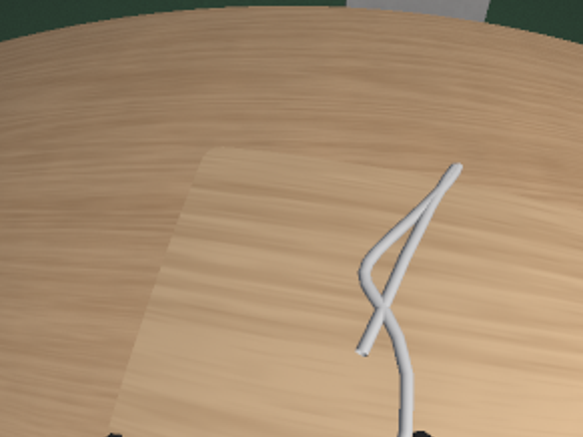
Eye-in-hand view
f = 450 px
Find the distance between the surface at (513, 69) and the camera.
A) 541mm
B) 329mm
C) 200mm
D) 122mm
B
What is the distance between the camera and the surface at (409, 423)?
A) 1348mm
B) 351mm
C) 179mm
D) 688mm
C
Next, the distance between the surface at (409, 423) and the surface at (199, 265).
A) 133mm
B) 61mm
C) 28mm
A
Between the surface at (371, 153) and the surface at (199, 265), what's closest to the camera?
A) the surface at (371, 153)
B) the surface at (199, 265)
B
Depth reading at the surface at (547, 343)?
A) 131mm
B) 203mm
B
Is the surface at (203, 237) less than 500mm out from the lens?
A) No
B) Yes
B
